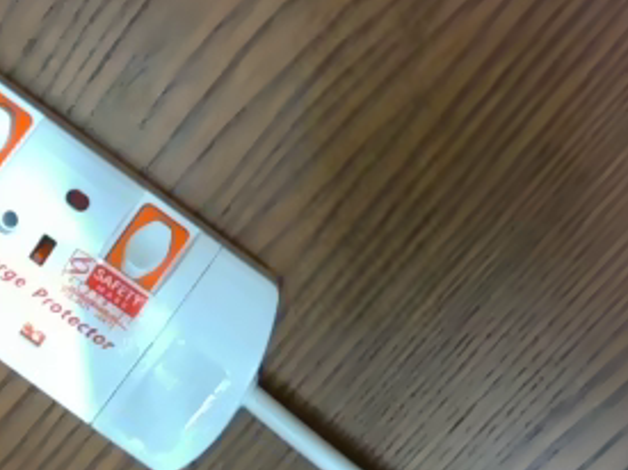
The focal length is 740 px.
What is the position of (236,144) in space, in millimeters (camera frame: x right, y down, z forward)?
(-24, -27, 224)

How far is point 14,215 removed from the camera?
194mm

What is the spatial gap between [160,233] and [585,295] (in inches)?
4.96

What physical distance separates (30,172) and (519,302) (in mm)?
148

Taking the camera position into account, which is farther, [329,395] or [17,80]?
[329,395]

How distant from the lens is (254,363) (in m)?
0.206

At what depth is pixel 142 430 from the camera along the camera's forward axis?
20.5 cm

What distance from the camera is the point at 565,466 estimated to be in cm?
24.5

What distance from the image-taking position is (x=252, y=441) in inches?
9.29

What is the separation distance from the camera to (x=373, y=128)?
0.227 meters

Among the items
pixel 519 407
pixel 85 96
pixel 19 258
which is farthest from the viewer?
pixel 519 407

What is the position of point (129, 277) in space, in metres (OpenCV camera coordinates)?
(-0.051, 0.011, 0.200)

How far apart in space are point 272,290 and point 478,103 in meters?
0.079

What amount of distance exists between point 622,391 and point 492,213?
0.067 m

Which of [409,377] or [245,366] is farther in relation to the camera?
[409,377]

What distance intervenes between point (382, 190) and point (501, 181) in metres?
0.033

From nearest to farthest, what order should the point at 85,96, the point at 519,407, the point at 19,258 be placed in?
the point at 19,258, the point at 85,96, the point at 519,407

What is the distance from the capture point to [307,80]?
224mm

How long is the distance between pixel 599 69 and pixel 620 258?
0.054 meters

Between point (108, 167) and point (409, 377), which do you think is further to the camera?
point (409, 377)

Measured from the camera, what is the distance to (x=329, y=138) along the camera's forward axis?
226mm

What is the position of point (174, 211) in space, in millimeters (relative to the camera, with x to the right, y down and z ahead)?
(-39, -7, 206)

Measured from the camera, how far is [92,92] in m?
0.218
